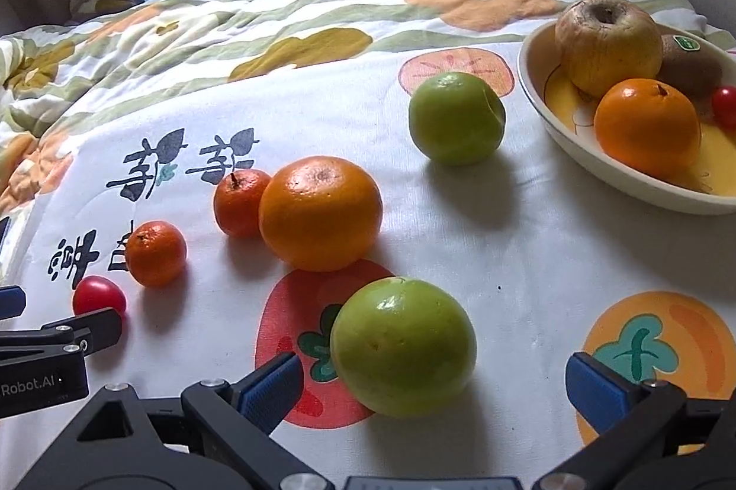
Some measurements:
A grasp on the green apple requires a jaw opening of about five centimetres.
Looking at the cream bowl and the green apple, the camera sits closer to the green apple.
